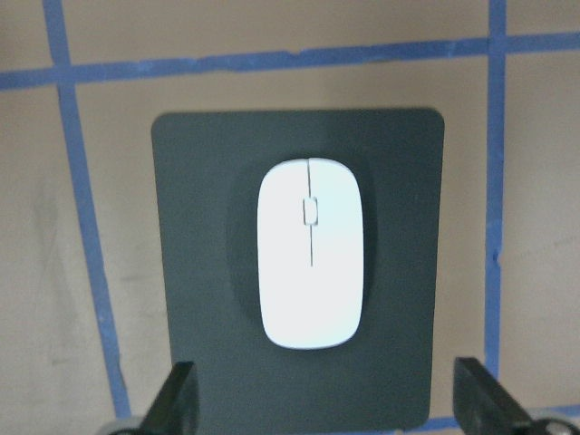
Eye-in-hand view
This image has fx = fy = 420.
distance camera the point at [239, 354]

The camera is 26 centimetres from the point at [239, 354].

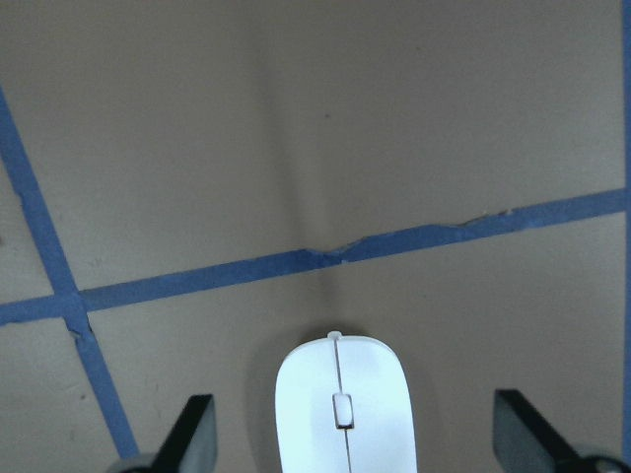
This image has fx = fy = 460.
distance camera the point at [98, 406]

The camera is 21 centimetres from the point at [98, 406].

